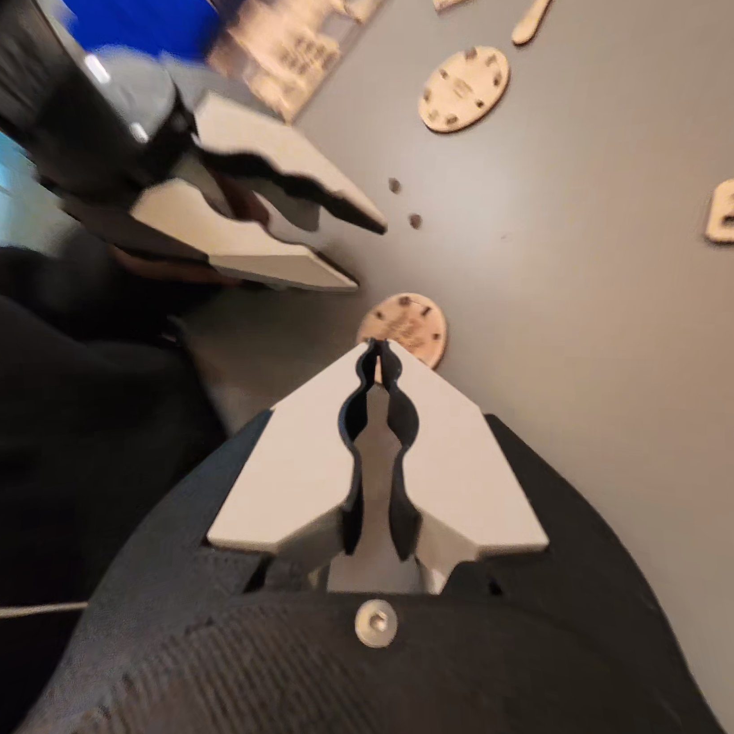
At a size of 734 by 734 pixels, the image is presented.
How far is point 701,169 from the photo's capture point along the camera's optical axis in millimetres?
145

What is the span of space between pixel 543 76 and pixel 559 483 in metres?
0.223

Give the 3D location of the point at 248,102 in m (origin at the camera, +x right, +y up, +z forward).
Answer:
(-0.053, 0.120, 0.168)

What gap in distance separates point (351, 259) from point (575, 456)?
0.168 meters

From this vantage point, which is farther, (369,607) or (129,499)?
(129,499)

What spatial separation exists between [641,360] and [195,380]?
0.912 ft

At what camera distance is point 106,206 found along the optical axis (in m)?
0.164

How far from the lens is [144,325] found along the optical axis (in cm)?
30.7

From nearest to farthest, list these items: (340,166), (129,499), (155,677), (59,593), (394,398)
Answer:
(155,677)
(394,398)
(59,593)
(129,499)
(340,166)

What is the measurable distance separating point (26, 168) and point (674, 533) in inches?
194.09

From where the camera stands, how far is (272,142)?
0.163 metres

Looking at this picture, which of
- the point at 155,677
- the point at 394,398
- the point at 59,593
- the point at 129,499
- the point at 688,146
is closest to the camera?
the point at 155,677

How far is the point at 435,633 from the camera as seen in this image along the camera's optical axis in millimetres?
48

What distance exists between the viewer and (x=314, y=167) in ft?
0.527

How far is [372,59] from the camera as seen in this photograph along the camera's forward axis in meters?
0.268

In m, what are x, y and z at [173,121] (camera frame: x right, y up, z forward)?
(-0.087, 0.111, 0.169)

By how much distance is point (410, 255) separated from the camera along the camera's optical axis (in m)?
0.210

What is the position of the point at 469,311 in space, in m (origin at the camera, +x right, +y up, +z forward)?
(0.054, 0.028, 0.183)

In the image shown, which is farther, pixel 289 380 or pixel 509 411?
pixel 289 380

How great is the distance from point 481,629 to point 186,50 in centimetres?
57.2

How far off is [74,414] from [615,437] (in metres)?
0.281

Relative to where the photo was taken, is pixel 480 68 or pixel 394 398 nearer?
pixel 394 398

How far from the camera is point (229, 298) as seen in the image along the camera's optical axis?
11.37 inches
